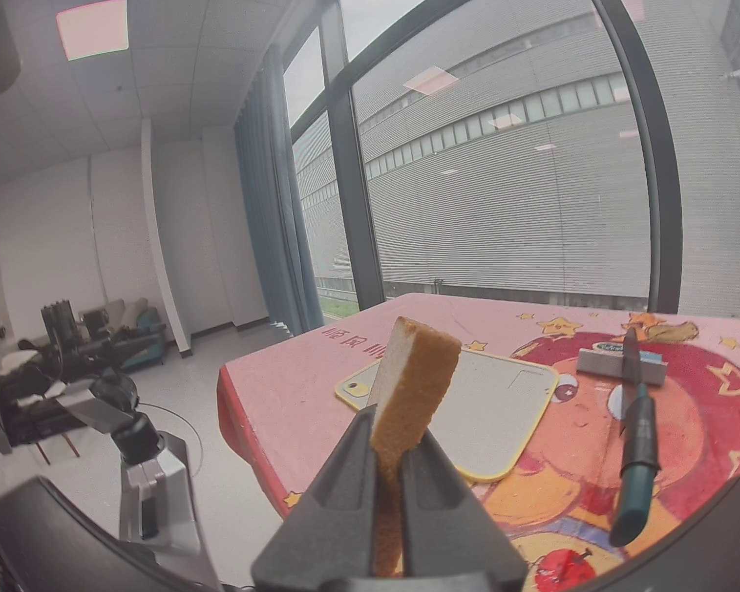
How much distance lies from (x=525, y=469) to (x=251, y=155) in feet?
9.93

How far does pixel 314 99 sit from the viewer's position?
1.54 m

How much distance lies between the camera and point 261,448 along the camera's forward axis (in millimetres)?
255

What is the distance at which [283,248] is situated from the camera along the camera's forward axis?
2.03 metres

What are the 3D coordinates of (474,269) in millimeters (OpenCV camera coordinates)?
(461, -114, 1066)

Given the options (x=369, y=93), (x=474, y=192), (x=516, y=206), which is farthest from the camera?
(x=369, y=93)

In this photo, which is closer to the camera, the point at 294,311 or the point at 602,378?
the point at 602,378

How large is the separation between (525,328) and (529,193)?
0.64 m

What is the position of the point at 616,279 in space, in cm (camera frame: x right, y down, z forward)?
(81.1, -4.3, 61.5)

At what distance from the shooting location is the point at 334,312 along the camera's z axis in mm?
2213

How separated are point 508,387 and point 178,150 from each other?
4.19 meters

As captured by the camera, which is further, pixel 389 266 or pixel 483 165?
pixel 389 266

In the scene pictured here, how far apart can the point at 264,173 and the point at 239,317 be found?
2034 millimetres

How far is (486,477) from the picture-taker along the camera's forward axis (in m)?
0.17

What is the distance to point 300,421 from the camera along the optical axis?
0.30 m

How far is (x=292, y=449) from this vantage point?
0.820 ft

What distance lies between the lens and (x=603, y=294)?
0.66 metres

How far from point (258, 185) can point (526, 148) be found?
234.8cm

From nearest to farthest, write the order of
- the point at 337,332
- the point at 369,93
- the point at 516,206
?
the point at 337,332 → the point at 516,206 → the point at 369,93

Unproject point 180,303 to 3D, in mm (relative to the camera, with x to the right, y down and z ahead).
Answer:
(-2519, 121, 2967)

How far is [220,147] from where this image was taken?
2.83m

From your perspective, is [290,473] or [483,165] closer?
[290,473]

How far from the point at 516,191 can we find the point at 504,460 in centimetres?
92.7
